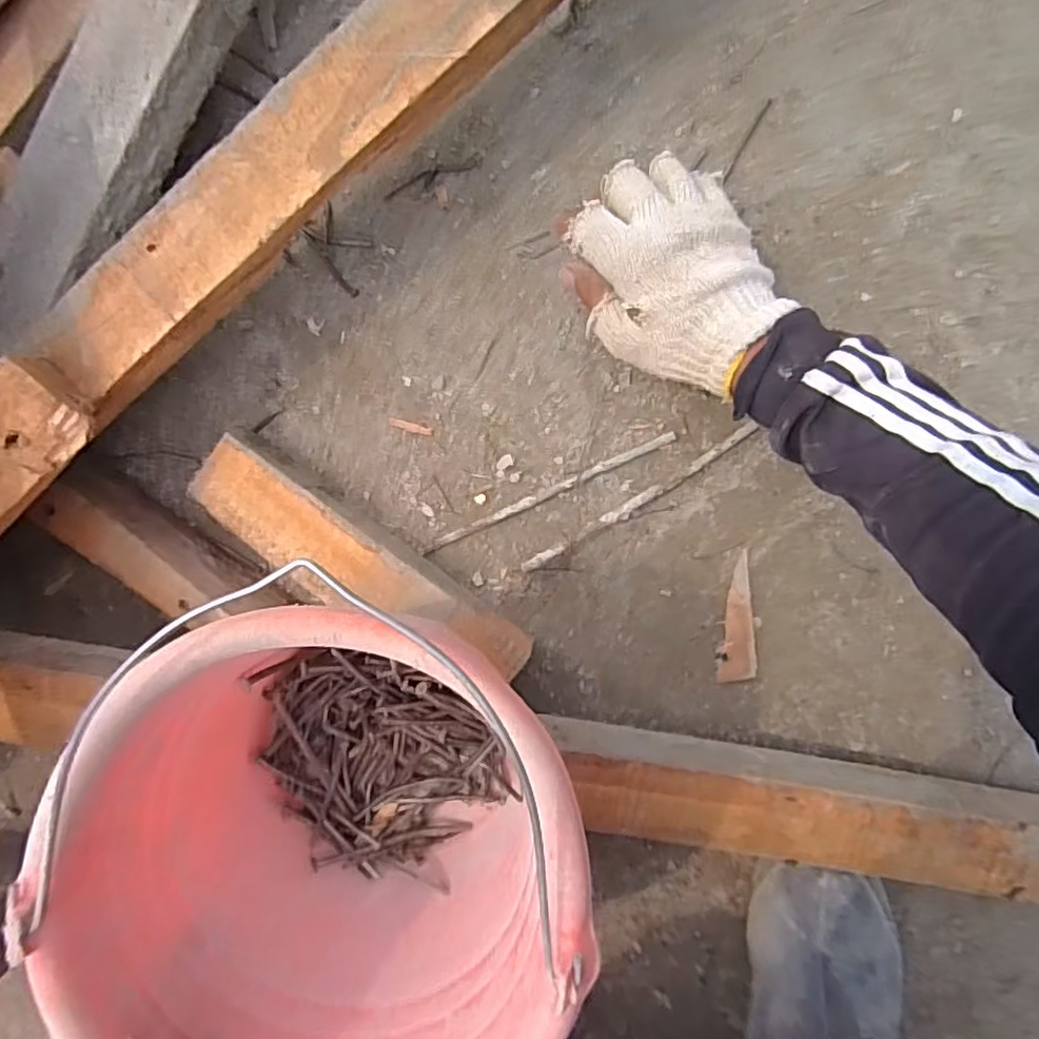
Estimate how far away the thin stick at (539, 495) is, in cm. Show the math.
Edges: (425, 550), (676, 435)
True size ≈ 19.8 cm
Size in pixels = √((676 - 425)² + (550 - 435)²) = 276 px
Focal length ≈ 650 px
Distance = focal length · true size / size in pixels = 650 · 19.8 / 276 = 46.6 cm
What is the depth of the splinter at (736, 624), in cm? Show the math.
Edges: (741, 551), (741, 683)
True size ≈ 9.3 cm
Size in pixels = 683 - 551 = 132 px
Distance = focal length · true size / size in pixels = 650 · 9.3 / 132 = 45.8 cm
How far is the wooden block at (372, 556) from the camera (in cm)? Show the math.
Edges: (203, 460), (511, 680)
True size ≈ 27.0 cm
Size in pixels = √((511 - 203)² + (680 - 460)²) = 379 px
Distance = focal length · true size / size in pixels = 650 · 27.0 / 379 = 46.3 cm
